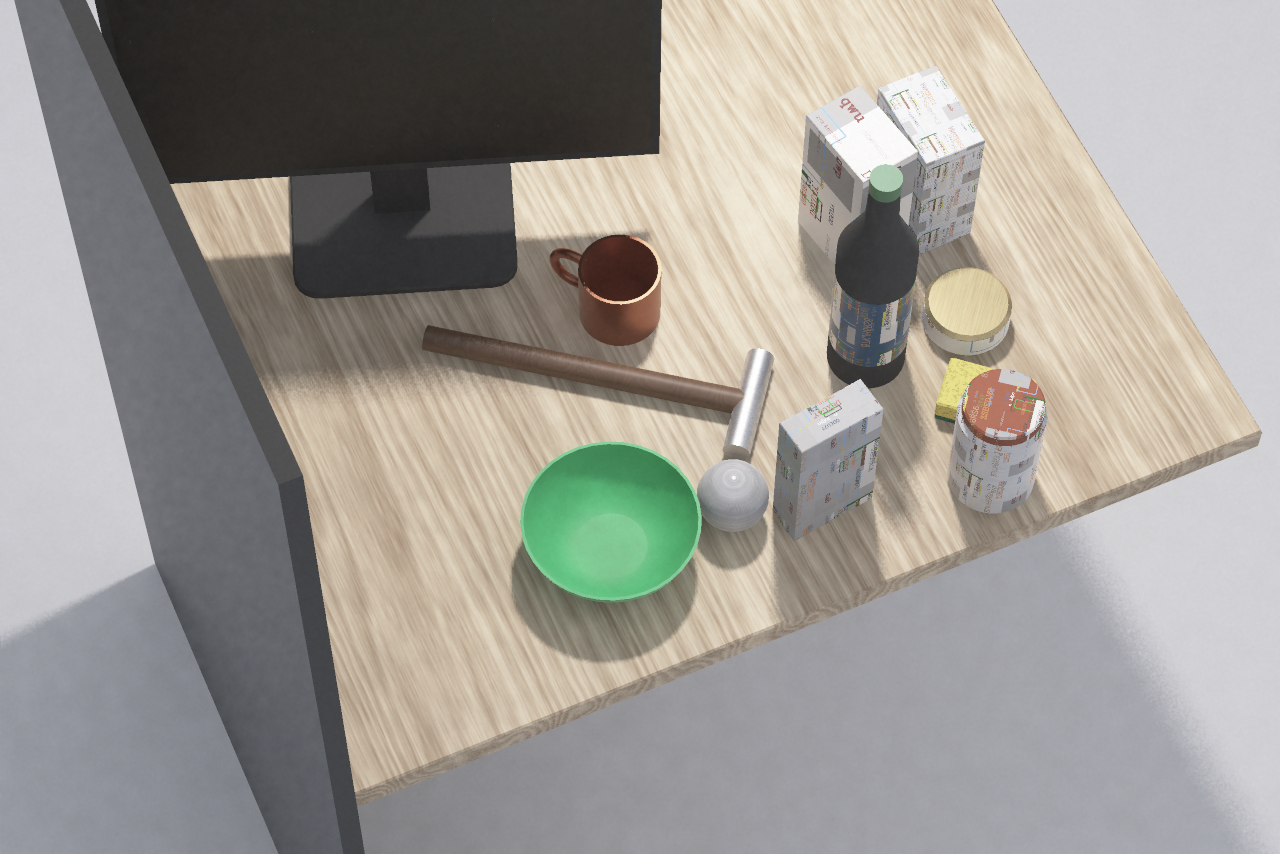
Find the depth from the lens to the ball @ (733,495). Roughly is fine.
~3.2 m
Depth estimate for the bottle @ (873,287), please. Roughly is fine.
~3.1 m
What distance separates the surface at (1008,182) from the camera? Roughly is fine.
~3.4 m
